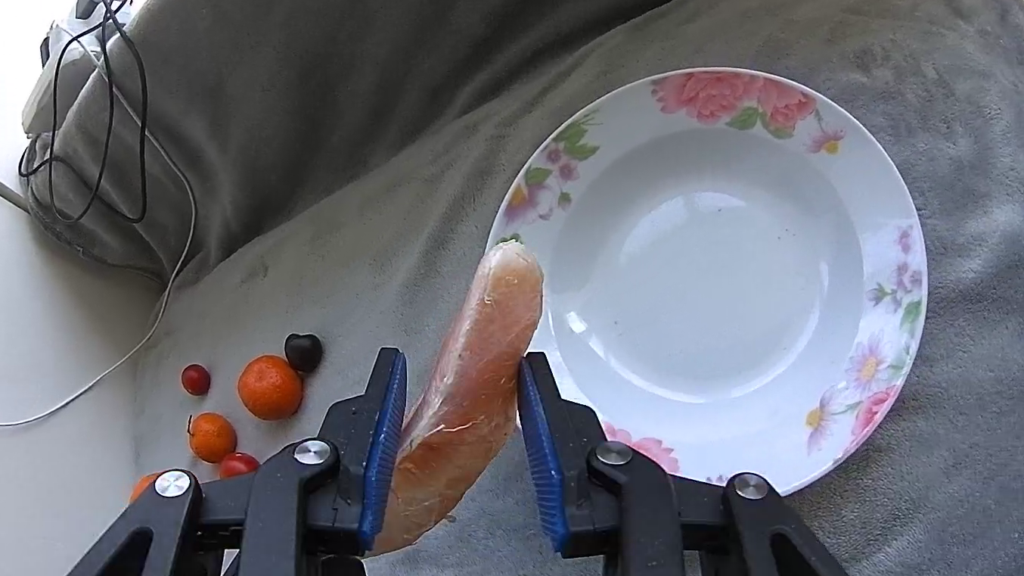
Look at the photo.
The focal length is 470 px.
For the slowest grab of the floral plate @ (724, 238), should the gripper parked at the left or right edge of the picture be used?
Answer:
Left
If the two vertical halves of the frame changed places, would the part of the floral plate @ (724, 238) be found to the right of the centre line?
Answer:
No
